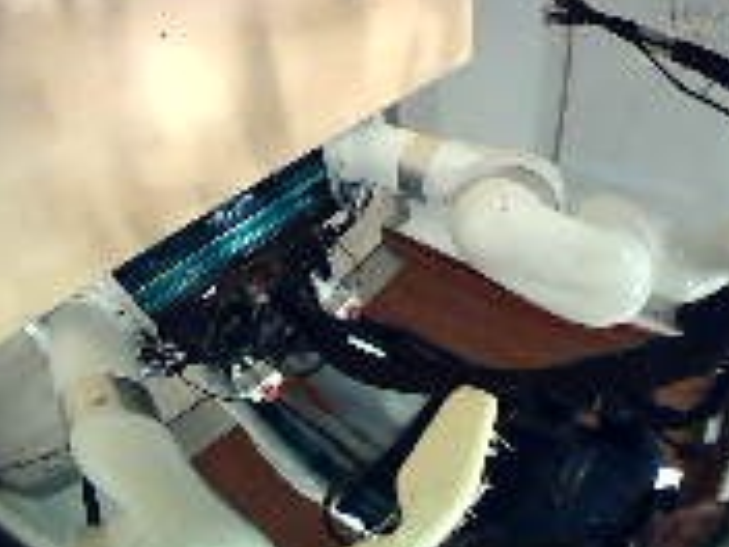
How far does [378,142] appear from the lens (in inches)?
16.05

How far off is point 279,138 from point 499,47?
1.03 m

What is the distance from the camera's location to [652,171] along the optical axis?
2.670ft

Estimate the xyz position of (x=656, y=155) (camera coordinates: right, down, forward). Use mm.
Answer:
(996, -275, 765)

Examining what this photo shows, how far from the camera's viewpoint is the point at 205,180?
29.5cm

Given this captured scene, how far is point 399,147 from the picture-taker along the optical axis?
15.37 inches

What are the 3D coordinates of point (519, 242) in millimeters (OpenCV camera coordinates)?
(136, -19, 266)

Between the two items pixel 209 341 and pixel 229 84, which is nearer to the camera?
pixel 229 84

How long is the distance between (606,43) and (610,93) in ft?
0.56

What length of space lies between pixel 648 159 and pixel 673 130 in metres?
0.14

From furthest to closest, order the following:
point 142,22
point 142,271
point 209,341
point 209,341 → point 142,271 → point 142,22

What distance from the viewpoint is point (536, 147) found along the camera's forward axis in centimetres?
106.2

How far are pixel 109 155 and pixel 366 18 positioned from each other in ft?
1.13

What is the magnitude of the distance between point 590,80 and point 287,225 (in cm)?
104.4

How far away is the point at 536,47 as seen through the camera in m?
0.78

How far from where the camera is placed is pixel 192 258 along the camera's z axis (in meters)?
0.39

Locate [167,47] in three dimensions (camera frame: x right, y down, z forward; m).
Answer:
(-0.177, -0.167, 0.193)

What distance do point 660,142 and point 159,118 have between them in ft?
4.25

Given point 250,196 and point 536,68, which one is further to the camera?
point 536,68

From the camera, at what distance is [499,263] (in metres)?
0.29

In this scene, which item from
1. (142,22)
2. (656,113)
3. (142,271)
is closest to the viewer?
(142,22)

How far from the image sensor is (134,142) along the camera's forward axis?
0.740 ft
